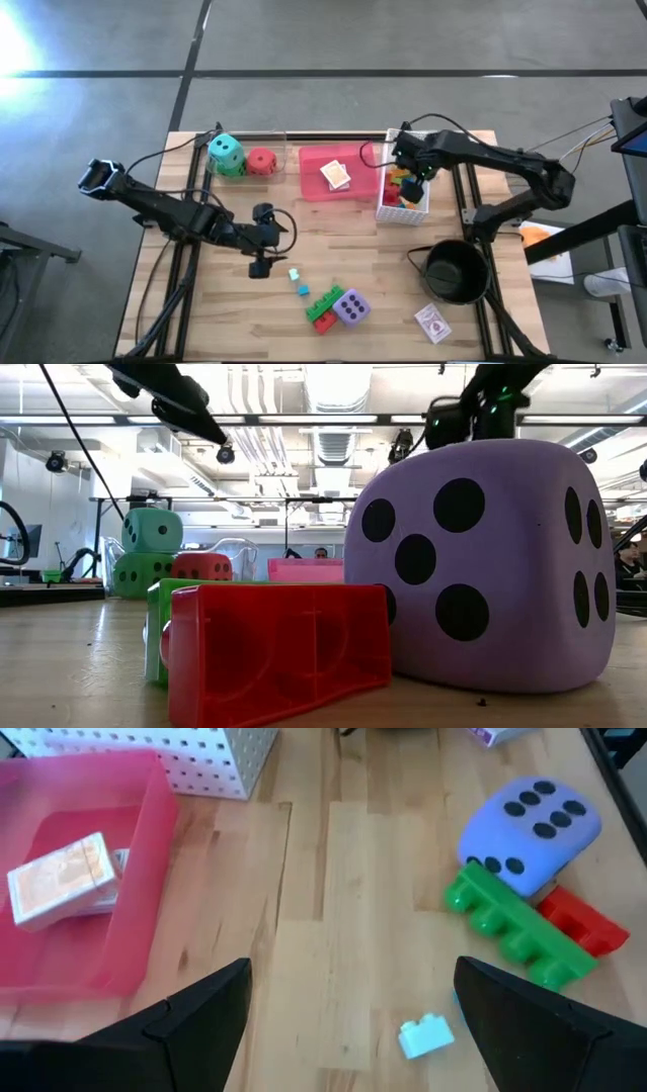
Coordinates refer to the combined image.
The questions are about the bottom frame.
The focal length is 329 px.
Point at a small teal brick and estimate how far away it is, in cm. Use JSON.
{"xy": [424, 1035], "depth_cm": 23.4}
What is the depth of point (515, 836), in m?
0.257
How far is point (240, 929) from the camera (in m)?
0.315
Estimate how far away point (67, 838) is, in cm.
37.9
